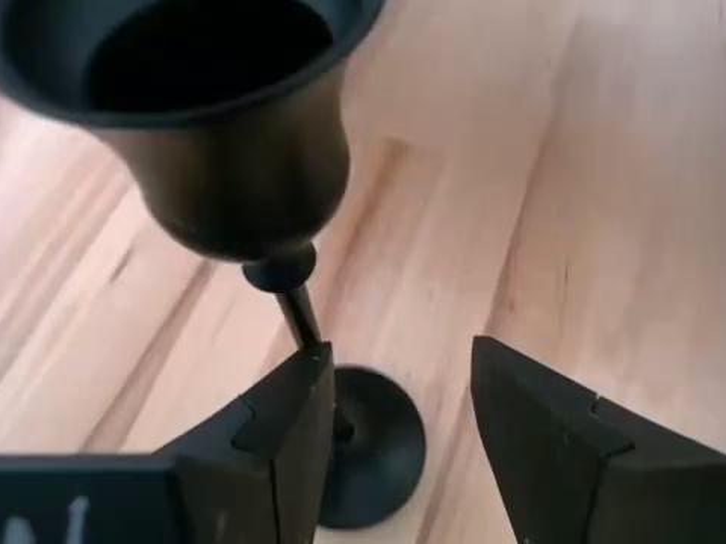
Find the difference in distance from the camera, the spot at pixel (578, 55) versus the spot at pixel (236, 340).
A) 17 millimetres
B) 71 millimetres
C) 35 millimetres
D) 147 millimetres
B
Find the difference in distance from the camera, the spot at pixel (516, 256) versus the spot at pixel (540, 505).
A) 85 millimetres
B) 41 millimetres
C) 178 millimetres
C
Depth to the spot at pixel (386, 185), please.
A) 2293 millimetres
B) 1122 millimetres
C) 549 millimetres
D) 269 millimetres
D
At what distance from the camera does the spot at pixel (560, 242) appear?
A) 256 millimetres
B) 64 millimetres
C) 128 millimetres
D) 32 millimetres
A
